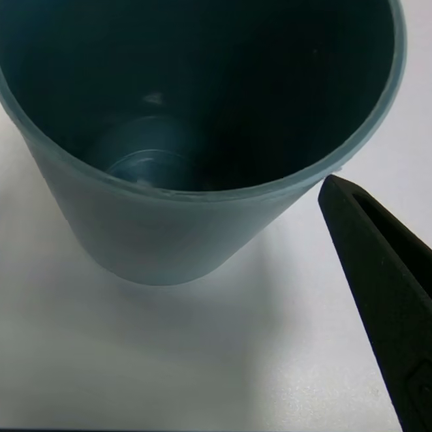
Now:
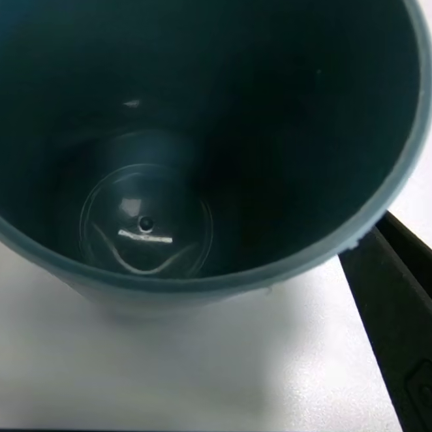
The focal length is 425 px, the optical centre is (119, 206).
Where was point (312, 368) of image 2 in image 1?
[299, 363]
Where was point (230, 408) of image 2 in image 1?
[219, 397]
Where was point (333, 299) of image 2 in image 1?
[322, 300]
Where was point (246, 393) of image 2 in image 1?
[236, 384]
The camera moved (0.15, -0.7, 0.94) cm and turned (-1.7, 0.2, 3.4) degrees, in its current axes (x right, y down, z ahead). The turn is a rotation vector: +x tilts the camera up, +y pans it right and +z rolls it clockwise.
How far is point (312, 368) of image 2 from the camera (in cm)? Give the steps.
Same point in image 1: (299, 363)
Lens distortion: small
With the camera's turn undone = (299, 363) rotated by (1.7, -0.2, -3.4) degrees = (304, 338)
Disparity in y = 338 - 368 = -30 px
Pixels from centre = 338 - 206 = 132 px
Depth = (focal length · move down - pixels from centre · move ahead) / disparity = (425 · (-0.7) - 132 · 0.94) / (-30) = (-297.5 - 124.08) / (-30) = -421.58 / (-30) = 14.1 cm
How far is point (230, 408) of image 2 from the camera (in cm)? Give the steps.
Same point in image 1: (219, 397)
Lens distortion: small
With the camera's turn undone = (219, 397) rotated by (1.7, -0.2, -3.4) degrees = (227, 376)
Disparity in y = 376 - 408 = -32 px
Pixels from centre = 376 - 206 = 170 px
Depth = (focal length · move down - pixels from centre · move ahead) / disparity = (425 · (-0.7) - 170 · 0.94) / (-32) = (-297.5 - 159.8) / (-32) = -457.3 / (-32) = 14.3 cm
